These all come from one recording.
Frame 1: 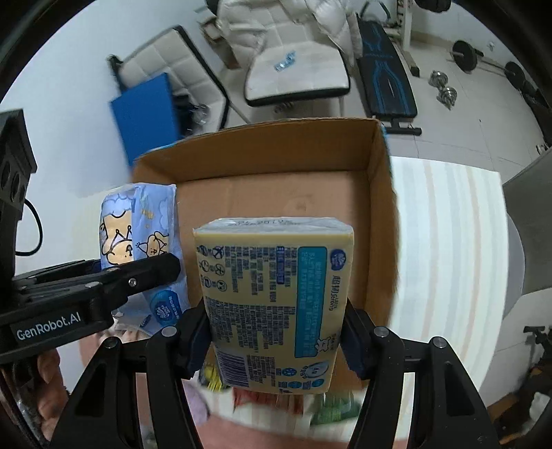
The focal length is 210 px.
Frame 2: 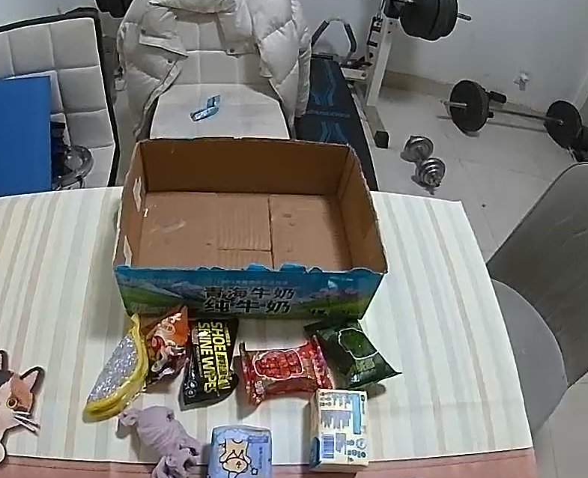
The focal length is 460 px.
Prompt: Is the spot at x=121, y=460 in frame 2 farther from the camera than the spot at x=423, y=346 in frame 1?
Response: yes

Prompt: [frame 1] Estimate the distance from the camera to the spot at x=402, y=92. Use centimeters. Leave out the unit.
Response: 79.8

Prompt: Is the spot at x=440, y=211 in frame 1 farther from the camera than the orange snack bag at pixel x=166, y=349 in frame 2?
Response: no

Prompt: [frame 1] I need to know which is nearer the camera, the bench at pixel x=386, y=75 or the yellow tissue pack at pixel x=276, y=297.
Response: yellow tissue pack

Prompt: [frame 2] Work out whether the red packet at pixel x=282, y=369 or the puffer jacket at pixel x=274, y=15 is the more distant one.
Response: puffer jacket

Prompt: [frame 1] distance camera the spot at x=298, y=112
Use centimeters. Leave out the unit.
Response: 105.7

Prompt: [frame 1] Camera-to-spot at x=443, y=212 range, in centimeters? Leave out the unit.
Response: 22.1

